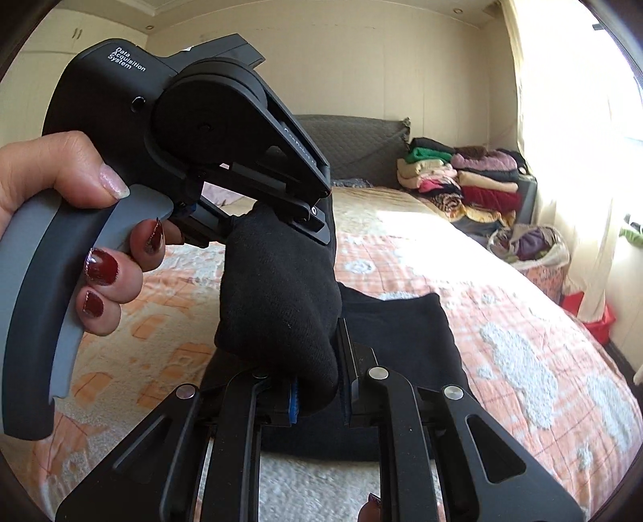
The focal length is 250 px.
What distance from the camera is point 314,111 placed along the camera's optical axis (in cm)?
195.4

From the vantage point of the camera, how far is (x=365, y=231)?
721 mm

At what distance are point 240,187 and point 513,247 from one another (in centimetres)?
151.4

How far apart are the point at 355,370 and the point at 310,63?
2.55 m

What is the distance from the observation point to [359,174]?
6.235 ft

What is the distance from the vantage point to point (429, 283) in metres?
0.40

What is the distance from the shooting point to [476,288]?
0.39 meters

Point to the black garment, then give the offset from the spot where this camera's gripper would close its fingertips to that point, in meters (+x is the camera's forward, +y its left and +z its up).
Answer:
(402, 333), offset (0.125, -0.090, -0.040)

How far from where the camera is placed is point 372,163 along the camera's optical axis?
1.87 metres

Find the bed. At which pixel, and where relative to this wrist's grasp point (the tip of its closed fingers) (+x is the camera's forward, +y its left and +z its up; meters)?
(461, 281), offset (0.284, -0.268, 0.003)

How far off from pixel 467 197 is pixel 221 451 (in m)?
1.77

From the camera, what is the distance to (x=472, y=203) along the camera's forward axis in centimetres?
139.9

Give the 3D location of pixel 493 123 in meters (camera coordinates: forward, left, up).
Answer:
(1.739, -1.764, 1.429)

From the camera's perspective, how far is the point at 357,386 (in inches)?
2.85

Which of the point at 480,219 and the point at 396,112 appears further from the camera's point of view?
the point at 396,112

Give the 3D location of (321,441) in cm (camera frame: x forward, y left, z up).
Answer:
(14.6, -0.1, -13.0)

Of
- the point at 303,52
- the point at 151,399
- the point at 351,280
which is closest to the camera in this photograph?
the point at 151,399

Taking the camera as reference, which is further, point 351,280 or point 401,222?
point 401,222

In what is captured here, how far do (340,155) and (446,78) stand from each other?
147.5cm
